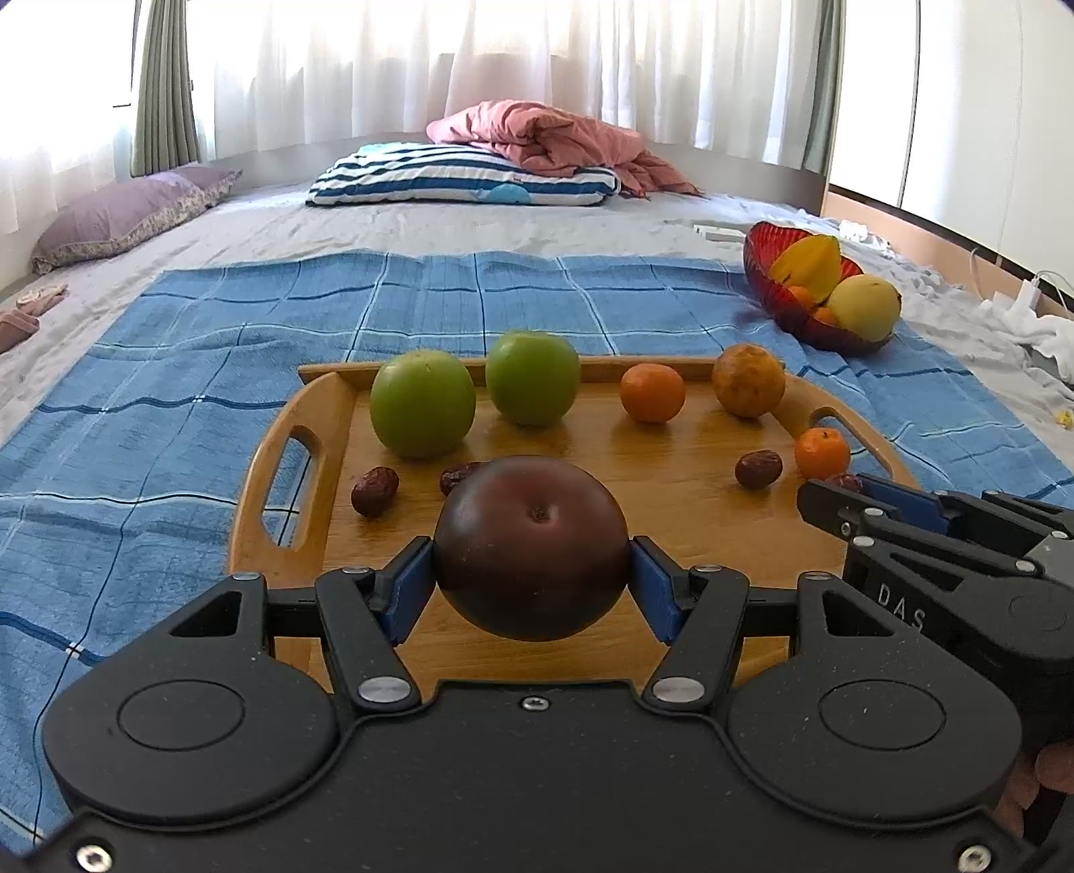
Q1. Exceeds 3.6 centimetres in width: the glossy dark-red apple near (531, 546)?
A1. yes

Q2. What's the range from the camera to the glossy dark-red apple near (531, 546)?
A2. 12.9 centimetres

